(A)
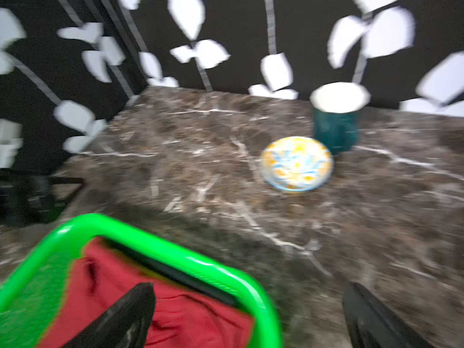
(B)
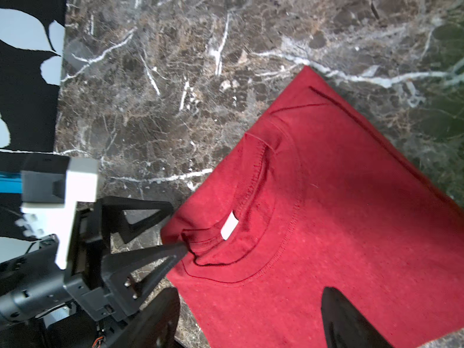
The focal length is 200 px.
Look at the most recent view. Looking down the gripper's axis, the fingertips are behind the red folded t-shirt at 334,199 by 9.3 cm.
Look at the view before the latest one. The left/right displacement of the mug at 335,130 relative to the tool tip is 15.5 cm right.
